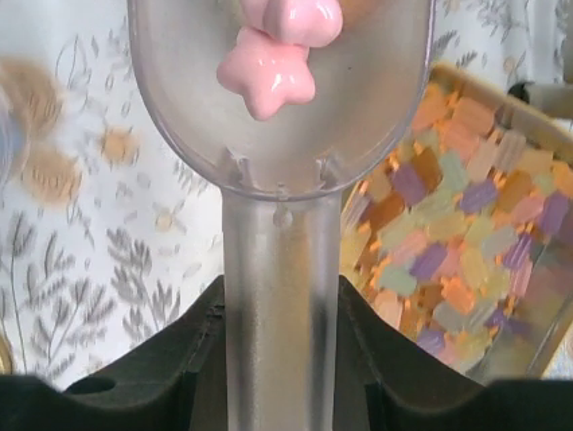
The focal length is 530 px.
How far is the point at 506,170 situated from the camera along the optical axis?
1.106 feet

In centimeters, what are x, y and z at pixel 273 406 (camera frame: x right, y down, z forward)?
(-0.3, 4.1, 11.3)

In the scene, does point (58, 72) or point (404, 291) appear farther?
point (404, 291)

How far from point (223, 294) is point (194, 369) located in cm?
4.1

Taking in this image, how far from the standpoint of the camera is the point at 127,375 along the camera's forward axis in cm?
7.9

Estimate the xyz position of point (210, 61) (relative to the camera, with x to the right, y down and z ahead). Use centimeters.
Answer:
(-1.4, -2.8, 9.5)

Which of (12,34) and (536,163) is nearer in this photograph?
(12,34)

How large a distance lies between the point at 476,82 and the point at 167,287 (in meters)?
0.212

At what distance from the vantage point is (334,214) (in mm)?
108

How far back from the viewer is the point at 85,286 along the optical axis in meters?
0.298

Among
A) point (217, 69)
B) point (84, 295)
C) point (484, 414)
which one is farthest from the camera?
point (84, 295)

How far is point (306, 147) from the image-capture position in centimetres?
10.0

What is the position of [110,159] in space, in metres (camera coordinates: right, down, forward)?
(-0.094, -0.030, 0.285)

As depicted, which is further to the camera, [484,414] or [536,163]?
[536,163]

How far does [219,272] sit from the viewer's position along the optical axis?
317mm

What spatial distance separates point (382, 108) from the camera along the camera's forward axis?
3.94 inches

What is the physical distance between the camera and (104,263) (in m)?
0.298

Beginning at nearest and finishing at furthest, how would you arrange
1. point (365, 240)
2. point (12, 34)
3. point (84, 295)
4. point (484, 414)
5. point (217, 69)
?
point (484, 414)
point (217, 69)
point (12, 34)
point (84, 295)
point (365, 240)

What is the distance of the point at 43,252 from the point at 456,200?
0.246 metres

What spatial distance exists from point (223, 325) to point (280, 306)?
0.039 feet

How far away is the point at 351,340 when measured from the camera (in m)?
0.097

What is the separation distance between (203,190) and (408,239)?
0.426 feet

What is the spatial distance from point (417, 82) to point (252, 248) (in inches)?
1.78
